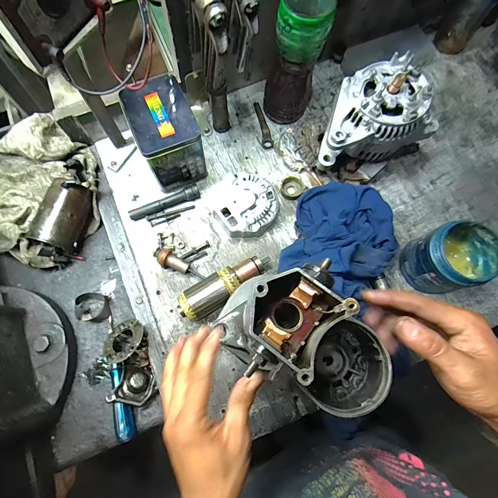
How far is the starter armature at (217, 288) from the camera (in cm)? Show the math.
Edges: (179, 312), (269, 259)
Real size ≈ 16.5 cm
Size in pixels = √((269 − 179)² + (312 − 259)²) = 104 px
Focal length ≈ 300 px
Depth = focal length × real size ÷ size in pixels = 300 × 16.5 ÷ 104 = 47.6 cm
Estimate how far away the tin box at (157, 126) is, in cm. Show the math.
Edges: (151, 78), (194, 182)
Real size ≈ 18.8 cm
Size in pixels = √((194 − 151)² + (182 − 78)²) = 113 px
Depth = focal length × real size ÷ size in pixels = 300 × 18.8 ÷ 113 = 49.9 cm
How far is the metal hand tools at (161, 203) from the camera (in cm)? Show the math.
Edges: (129, 215), (198, 190)
Real size ≈ 13.0 cm
Size in pixels = √((198 − 129)² + (215 − 190)²) = 73 px
Depth = focal length × real size ÷ size in pixels = 300 × 13.0 ÷ 73 = 53.4 cm
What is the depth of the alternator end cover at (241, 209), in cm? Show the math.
Edges: (228, 176), (264, 233)
Real size ≈ 11.6 cm
Size in pixels = √((264 − 228)² + (233 − 176)²) = 67 px
Depth = focal length × real size ÷ size in pixels = 300 × 11.6 ÷ 67 = 51.9 cm
